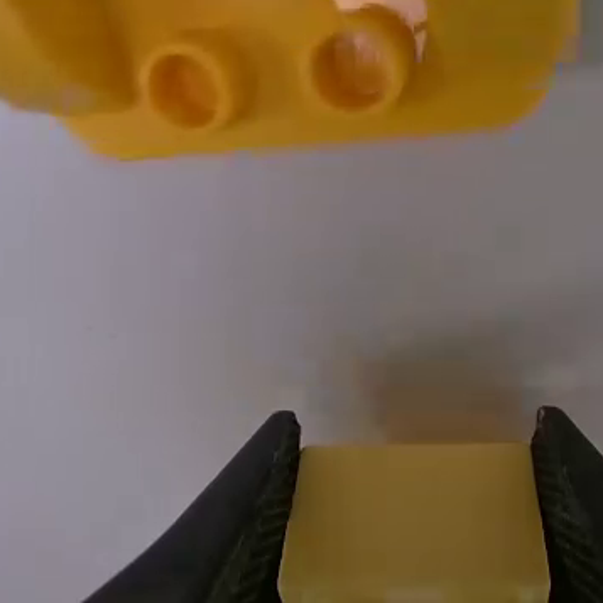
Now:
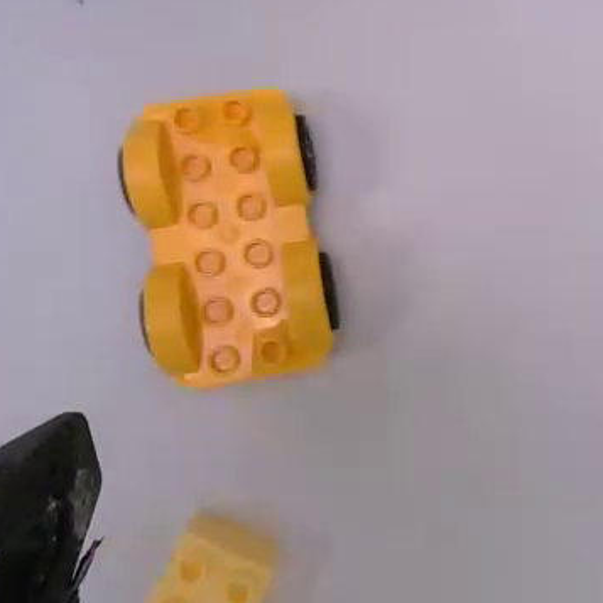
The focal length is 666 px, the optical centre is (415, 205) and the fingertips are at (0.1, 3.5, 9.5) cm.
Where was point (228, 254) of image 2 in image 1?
out of view
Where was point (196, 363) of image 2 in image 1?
[112, 91]
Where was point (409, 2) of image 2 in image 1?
out of view
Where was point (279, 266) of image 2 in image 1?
out of view
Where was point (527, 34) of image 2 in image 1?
out of view
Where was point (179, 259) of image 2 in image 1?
out of view
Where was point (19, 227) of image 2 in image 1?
out of view
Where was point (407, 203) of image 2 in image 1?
out of view
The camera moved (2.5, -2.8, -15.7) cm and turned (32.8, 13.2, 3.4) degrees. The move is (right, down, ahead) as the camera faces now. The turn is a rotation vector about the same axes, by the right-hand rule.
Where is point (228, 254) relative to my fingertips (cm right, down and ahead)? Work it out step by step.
In image 1: out of view, so can't triangulate
Estimated depth ≈ 21.4 cm
Right of the camera = (x − centre x) × depth ÷ focal length = (228 − 415) × 21.4 ÷ 666 = -6.0 cm
Down from the camera = (y − centre y) × depth ÷ focal length = (254 − 205) × 21.4 ÷ 666 = 1.6 cm
From the fingertips = (right, down, depth) − fingertips = (-6.0, 1.6, 21.4) − (0.1, 3.5, 9.5) = (-6.1, -1.9, 11.9) cm
If I closed now, would that point be between the fingertips? no
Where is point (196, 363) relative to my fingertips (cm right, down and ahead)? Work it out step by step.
In image 1: (112, 91)
Lens distortion: small
Without the rotation = (112, 91) rotated by (-32.8, -13.2, -3.4) degrees = (-136, 534)
Shift in x = -136 − 196 = -332 px
Pixels from centre = -136 − 415 = -551 px
Depth = (focal length × move right − pixels from centre × move ahead) ÷ shift = (666 × 2.5 − (-551) × (-15.7)) ÷ (-332) = (1665 − 8650.7) ÷ (-332) = -6985.7 ÷ (-332) = 21.0 cm
Right of the camera = (x − centre x) × depth ÷ focal length = (196 − 415) × 21.0 ÷ 666 = -6.9 cm
Down from the camera = (y − centre y) × depth ÷ focal length = (363 − 205) × 21.0 ÷ 666 = 5.0 cm
From the fingertips = (right, down, depth) − fingertips = (-6.9, 5.0, 21.0) − (0.1, 3.5, 9.5) = (-7.0, 1.5, 11.5) cm
If I closed now, would that point be between the fingertips? no
